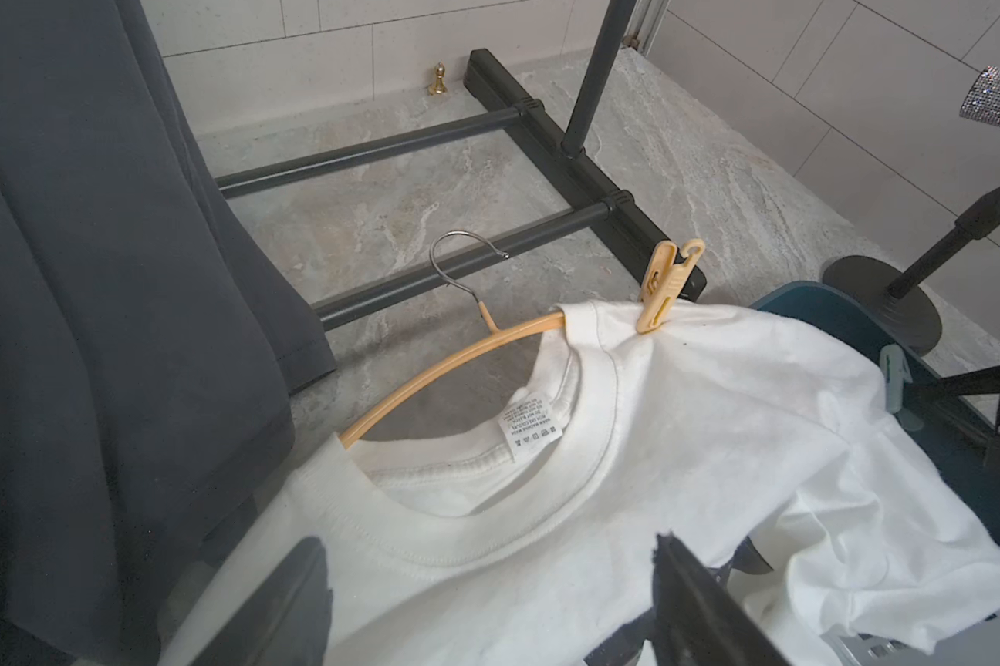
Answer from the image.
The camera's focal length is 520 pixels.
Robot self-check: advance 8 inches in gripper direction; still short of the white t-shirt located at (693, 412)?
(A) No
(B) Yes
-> A
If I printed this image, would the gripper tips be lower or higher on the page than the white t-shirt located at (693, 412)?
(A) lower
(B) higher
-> A
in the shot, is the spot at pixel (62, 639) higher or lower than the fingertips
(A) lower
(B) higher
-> A
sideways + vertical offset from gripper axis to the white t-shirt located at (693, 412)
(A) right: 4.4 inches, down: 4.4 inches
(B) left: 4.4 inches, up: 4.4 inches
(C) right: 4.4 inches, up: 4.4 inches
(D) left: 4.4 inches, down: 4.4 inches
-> A
